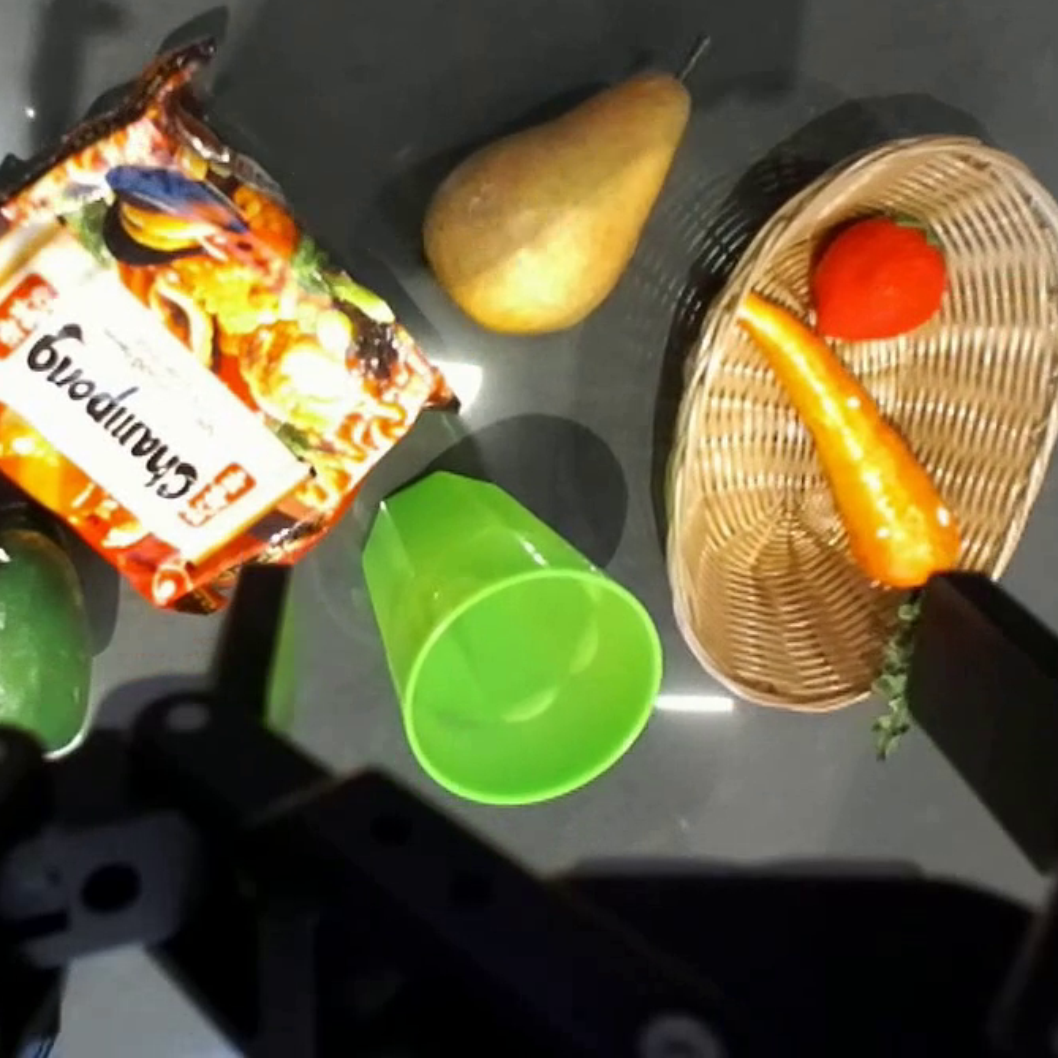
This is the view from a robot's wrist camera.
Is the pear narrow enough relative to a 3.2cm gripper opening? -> no
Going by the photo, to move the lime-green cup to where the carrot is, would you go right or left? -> right
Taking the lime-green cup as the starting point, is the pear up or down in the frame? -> up
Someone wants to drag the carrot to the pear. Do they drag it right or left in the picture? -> left
